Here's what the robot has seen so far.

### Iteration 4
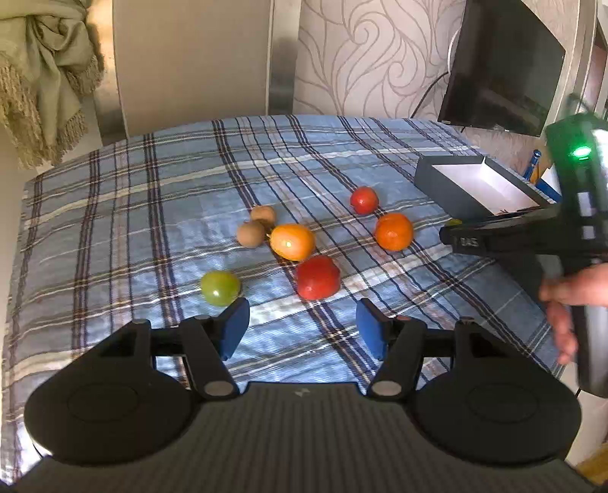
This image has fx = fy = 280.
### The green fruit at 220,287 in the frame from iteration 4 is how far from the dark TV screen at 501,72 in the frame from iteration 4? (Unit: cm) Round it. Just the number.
104


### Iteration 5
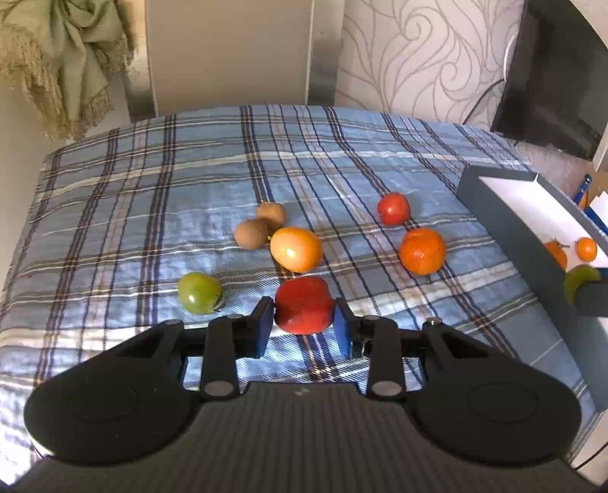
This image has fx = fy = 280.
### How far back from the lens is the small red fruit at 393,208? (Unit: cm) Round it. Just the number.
24

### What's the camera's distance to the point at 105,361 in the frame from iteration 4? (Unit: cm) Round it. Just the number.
6

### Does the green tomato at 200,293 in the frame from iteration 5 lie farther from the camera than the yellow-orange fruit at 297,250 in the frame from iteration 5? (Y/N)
N.

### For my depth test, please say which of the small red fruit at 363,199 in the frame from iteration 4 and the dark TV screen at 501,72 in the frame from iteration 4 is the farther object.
dark TV screen

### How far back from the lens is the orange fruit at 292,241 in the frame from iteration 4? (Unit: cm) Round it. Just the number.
24

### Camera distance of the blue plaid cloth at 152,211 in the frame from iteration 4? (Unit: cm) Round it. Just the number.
28

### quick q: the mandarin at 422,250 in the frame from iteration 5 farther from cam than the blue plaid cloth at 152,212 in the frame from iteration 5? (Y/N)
N.

